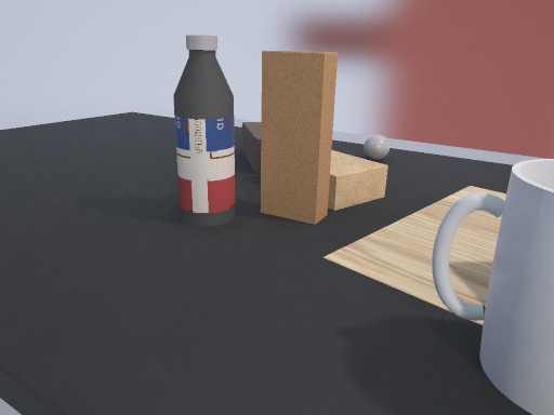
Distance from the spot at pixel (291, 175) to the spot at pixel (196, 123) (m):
0.113
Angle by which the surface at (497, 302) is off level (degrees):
88
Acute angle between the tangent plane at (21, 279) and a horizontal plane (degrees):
0
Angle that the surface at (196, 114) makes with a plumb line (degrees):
0
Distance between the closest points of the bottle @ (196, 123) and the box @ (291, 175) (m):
0.029
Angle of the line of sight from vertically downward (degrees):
70
